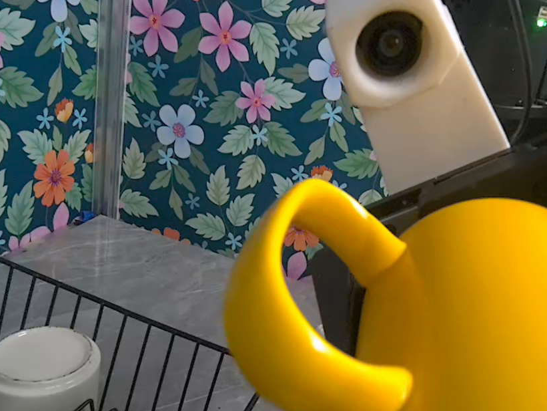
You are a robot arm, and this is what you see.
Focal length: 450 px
Range to the white mug? Use a full sentence. Answer: Relative to the camera, the white mug sits at a depth of 370 mm.
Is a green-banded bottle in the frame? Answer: No.
